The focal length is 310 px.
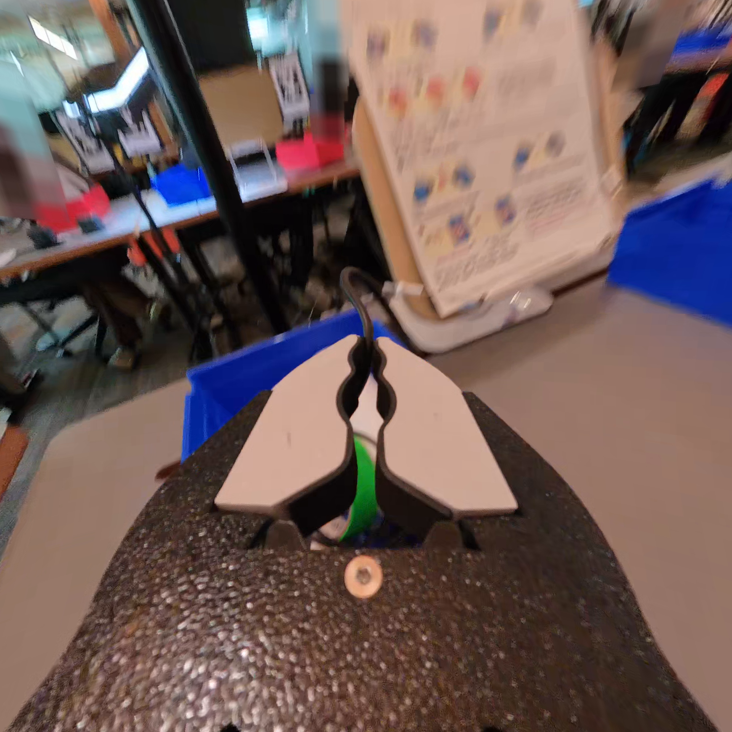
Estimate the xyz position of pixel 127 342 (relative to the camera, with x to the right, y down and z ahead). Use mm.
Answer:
(-1380, -136, 1780)

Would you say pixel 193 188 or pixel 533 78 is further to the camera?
pixel 193 188

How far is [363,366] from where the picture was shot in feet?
0.404

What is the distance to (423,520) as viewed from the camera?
6.8cm

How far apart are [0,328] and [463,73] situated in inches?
144.04

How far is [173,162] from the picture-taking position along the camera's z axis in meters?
2.410

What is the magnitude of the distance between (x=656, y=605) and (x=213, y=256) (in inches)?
132.31

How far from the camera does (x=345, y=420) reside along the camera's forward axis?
0.275ft

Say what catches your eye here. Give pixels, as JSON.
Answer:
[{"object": "green tape roll", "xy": [364, 487]}, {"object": "thin black cable", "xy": [367, 319]}]

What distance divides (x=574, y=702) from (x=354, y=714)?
0.027 m

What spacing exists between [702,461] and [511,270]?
0.252 m

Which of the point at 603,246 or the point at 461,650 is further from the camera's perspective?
the point at 603,246

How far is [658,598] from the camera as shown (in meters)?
0.219

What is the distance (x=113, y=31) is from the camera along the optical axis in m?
3.573

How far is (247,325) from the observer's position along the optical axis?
1931 mm

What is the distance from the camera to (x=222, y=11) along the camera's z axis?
1.036 m

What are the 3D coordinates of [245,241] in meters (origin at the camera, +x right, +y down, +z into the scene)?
(-0.245, -0.252, 0.623)

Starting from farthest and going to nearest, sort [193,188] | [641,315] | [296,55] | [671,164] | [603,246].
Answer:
1. [671,164]
2. [296,55]
3. [193,188]
4. [641,315]
5. [603,246]
